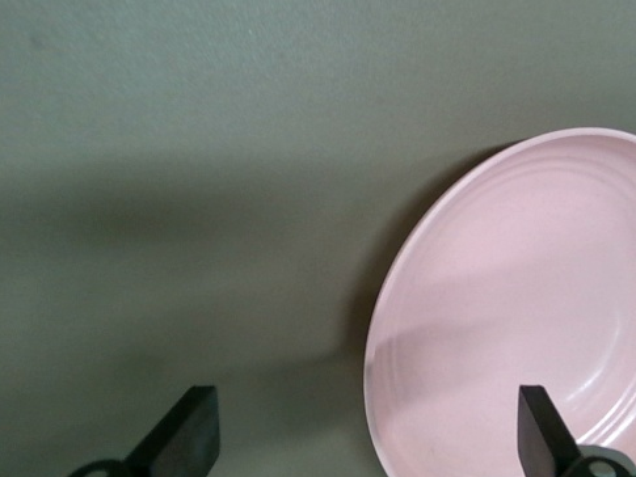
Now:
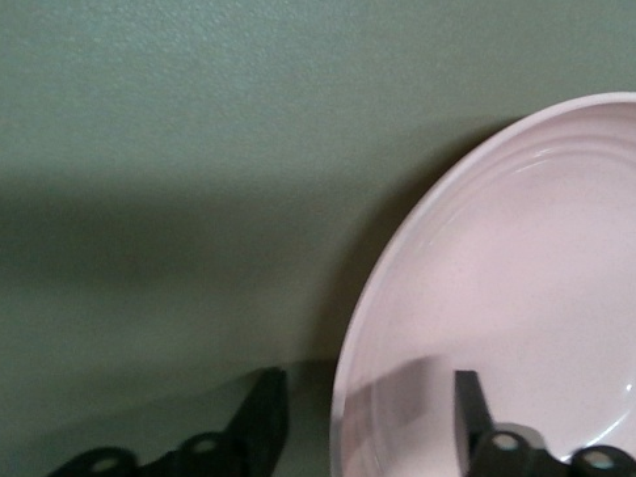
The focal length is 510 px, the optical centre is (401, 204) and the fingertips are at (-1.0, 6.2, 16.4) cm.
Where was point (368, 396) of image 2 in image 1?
[390, 347]
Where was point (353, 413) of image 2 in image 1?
[380, 358]
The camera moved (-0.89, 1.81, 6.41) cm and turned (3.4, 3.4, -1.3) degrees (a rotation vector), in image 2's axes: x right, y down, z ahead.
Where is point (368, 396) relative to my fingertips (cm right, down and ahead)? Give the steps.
Same point in image 1: (390, 347)
Lens distortion: small, but the point shifts too little to triangulate reliably
Estimated depth ~ 16.1 cm
Right of the camera = (x - centre x) * depth / focal length = (368 - 401) * 16.1 / 510 = -1.0 cm
Down from the camera = (y - centre y) * depth / focal length = (396 - 204) * 16.1 / 510 = 6.1 cm
Offset = (right, down, depth) - fingertips = (-1.0, 6.1, 16.1) - (-1.0, 6.2, 16.4) = (0.0, -0.1, -0.3) cm
Would the fingertips close on that exact spot? yes
